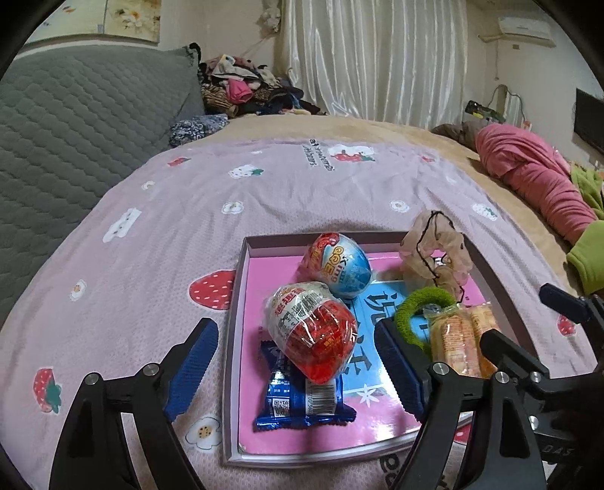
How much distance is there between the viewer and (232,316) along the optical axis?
0.19 meters

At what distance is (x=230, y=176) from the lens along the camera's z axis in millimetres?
442

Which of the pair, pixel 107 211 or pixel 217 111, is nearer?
pixel 107 211

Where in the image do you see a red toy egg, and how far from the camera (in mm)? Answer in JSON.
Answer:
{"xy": [313, 336], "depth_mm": 136}

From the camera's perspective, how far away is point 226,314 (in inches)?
8.67

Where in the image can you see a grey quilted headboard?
(76, 124)

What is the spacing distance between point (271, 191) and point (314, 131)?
2.008 feet

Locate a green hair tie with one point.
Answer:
[412, 313]

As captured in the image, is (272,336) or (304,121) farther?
(304,121)

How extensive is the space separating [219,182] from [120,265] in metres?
0.25

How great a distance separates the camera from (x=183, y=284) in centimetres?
24.2

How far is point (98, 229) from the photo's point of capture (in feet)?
1.02

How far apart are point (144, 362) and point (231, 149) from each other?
0.59 meters

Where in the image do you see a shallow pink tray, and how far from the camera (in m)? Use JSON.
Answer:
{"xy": [242, 328], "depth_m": 0.205}

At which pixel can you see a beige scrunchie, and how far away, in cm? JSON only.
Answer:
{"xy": [434, 249], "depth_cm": 22.4}

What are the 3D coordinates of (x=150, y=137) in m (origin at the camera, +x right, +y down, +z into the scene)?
(-0.585, -0.477, 0.695)

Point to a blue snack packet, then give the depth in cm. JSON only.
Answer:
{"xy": [302, 403], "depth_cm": 13.8}

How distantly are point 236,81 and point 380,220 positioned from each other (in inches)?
61.29

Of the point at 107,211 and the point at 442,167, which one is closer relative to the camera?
the point at 107,211

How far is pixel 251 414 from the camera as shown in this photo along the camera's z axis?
0.15 meters

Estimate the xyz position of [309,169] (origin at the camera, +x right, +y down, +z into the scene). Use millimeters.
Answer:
(23, -187, 469)

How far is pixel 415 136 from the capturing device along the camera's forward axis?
0.96 metres

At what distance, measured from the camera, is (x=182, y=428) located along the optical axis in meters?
0.13
